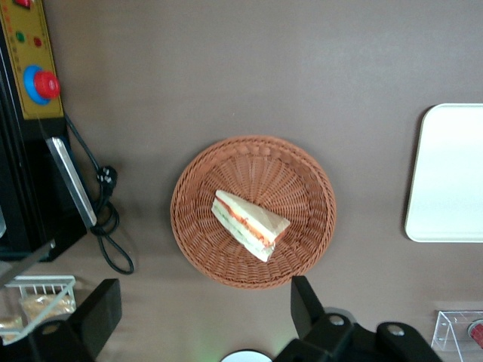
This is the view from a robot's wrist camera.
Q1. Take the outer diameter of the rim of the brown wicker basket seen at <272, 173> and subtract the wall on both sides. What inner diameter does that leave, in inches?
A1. approximately 10.7 in

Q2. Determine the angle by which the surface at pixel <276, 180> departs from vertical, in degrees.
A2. approximately 84°

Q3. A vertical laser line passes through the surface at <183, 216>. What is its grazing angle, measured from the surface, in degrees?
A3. approximately 30°

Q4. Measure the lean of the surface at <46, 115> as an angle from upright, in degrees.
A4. approximately 2°

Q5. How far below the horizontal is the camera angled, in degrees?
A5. approximately 75°

